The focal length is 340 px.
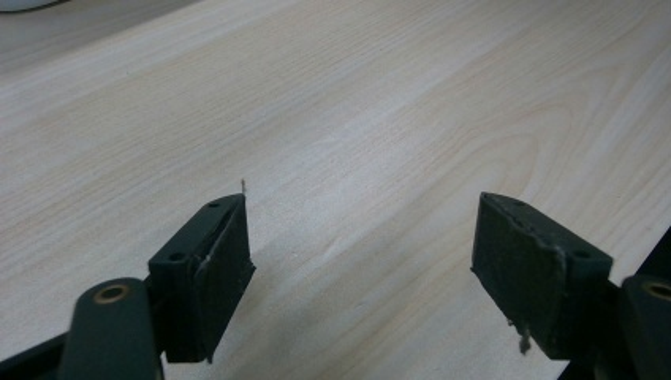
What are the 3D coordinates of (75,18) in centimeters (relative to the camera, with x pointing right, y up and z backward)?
(-11.9, 7.8, -15.5)

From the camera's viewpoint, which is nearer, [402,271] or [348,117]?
[402,271]

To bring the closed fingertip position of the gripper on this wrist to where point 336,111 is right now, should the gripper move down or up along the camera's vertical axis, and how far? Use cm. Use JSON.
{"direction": "up", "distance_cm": 4.1}

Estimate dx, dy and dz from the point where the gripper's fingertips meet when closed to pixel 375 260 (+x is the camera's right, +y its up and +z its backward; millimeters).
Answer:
(5, -17, -9)

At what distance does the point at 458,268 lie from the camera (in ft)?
0.41

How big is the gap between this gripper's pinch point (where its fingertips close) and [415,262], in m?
0.03

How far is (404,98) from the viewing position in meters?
0.16

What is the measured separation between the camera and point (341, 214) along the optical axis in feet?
0.42

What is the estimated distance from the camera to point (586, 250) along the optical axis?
0.07 m

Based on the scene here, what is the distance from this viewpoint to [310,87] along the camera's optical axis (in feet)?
0.50

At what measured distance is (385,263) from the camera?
0.401ft

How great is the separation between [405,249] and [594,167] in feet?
0.32

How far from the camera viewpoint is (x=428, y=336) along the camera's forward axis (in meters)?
0.11

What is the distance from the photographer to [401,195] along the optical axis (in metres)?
0.13

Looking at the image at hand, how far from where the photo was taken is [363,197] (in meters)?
0.13

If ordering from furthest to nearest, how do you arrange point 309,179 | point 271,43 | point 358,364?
point 271,43 > point 309,179 > point 358,364

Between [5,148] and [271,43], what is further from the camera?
[271,43]

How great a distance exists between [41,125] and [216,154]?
0.07 meters

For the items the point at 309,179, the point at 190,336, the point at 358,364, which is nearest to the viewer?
the point at 190,336

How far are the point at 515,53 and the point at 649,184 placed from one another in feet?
0.28

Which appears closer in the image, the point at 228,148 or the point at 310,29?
the point at 228,148

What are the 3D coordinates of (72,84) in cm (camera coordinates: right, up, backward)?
(-10.8, 4.3, -14.0)

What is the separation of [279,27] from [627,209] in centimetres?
17.5

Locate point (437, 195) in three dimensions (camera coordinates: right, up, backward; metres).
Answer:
(0.040, -0.002, -0.136)

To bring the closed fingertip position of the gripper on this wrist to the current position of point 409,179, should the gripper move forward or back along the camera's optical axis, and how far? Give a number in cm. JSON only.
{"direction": "forward", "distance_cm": 2.4}

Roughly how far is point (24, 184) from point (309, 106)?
108 mm
